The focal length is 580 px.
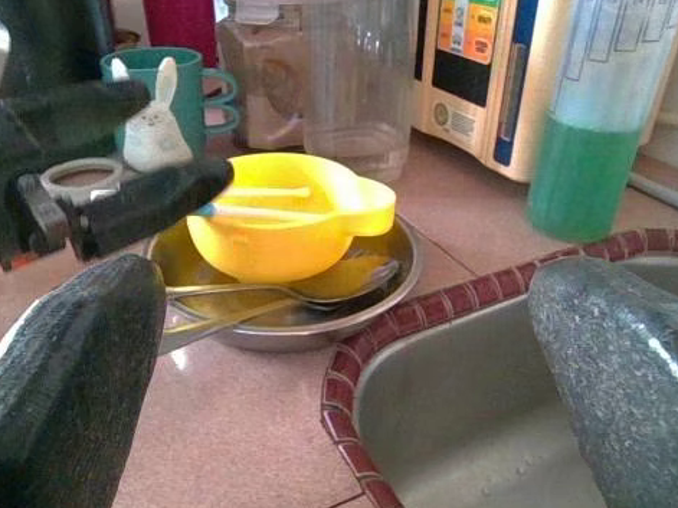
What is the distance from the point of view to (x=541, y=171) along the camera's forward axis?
0.402m

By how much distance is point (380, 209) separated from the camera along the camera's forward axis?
31.9 centimetres

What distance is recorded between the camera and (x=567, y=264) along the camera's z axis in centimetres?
9.5

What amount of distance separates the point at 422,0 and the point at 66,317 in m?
0.474

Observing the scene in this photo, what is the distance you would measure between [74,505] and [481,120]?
1.416 ft

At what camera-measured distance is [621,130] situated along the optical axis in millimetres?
361

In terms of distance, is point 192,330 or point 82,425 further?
point 192,330

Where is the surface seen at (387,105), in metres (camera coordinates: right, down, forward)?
(0.037, -0.114, 0.441)

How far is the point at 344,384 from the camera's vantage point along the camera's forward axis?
0.953ft

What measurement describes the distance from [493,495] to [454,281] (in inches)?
6.40

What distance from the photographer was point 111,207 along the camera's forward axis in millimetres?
222

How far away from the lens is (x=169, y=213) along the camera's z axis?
239 mm

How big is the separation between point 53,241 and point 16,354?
0.522ft

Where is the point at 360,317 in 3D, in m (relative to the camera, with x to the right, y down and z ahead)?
(0.010, 0.030, 0.281)

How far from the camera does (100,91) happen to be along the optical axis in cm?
25.2

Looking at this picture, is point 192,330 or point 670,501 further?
point 192,330

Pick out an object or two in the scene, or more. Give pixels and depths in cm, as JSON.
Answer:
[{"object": "spoon", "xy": [317, 287], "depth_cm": 33.0}]

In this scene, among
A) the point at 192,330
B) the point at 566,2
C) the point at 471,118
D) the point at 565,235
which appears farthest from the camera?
the point at 471,118
